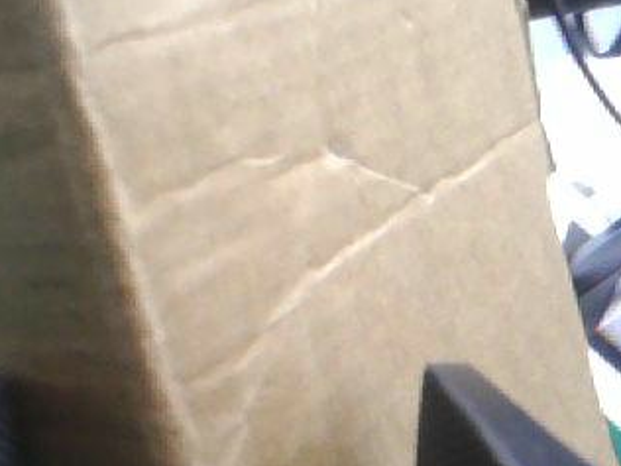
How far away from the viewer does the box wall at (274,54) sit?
12.4 centimetres, roughly.
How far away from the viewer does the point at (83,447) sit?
11.0 centimetres, roughly.
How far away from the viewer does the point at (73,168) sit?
9.5 centimetres, roughly.
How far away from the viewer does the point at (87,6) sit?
9.4 centimetres, roughly.
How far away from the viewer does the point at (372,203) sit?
14.5 centimetres, roughly.
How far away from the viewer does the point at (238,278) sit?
11.4 centimetres, roughly.
